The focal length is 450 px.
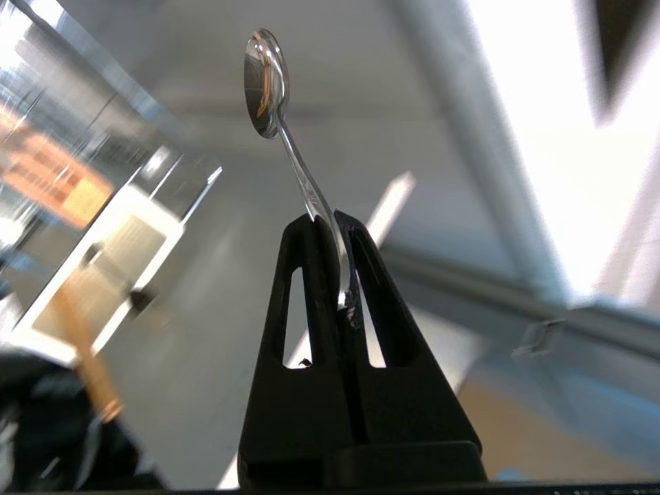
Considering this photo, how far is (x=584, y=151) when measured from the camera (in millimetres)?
452

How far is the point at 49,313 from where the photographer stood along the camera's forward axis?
373 mm

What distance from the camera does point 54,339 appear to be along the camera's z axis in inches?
14.72

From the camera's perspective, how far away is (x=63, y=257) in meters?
0.37

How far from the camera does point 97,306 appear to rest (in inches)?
15.84

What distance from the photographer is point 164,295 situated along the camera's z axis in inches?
16.57

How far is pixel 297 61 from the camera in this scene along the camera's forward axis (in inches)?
17.08

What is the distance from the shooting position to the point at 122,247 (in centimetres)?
40.8
